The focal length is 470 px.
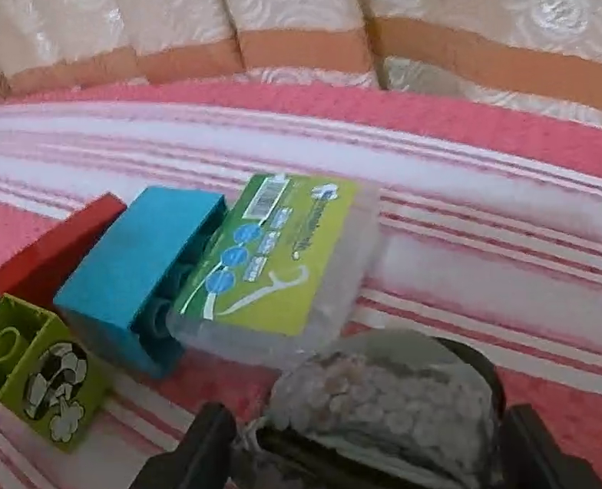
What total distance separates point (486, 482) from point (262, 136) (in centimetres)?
21.9

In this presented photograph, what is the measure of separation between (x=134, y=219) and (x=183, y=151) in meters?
0.10

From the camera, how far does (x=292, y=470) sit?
82mm

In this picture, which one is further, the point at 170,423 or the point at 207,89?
the point at 207,89

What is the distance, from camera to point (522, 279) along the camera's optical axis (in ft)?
0.52

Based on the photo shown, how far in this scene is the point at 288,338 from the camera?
127mm

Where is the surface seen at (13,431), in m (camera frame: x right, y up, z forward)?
(-0.112, -0.066, 0.145)

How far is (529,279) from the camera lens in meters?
0.16

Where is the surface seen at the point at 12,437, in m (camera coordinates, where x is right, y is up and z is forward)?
(-0.111, -0.068, 0.142)

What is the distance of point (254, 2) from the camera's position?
26.6 centimetres

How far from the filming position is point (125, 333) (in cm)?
13.4

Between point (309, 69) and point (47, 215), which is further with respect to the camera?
point (309, 69)

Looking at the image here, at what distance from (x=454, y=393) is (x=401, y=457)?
16mm

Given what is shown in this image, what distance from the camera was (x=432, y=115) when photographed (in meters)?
0.25

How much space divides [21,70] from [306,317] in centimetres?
45.6

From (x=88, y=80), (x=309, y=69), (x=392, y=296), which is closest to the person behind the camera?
(x=392, y=296)

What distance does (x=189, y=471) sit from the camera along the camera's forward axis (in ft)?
0.27
